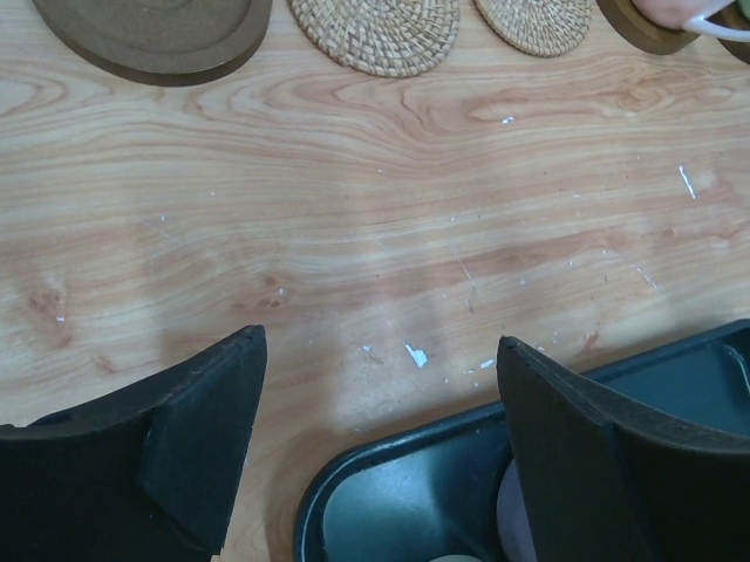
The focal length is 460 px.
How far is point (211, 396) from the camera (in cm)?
10.2
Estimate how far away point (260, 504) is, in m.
0.204
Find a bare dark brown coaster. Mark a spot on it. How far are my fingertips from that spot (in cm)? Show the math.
Where the fingertips would meet: at (379, 342), depth ≈ 14.9 cm
Bare dark brown coaster: at (149, 41), depth ≈ 21.0 cm
Forward = object depth − fingertip depth = 21.0 − 14.9 = 6.1 cm
Right of the fingertips ≈ -10.8 cm
Down from the fingertips ≈ -13.2 cm
Straight-line distance = √(forward² + right² + down²) = √(6.1² + (-10.8)² + (-13.2)²) = 18.1 cm
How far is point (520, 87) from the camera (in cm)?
29.4
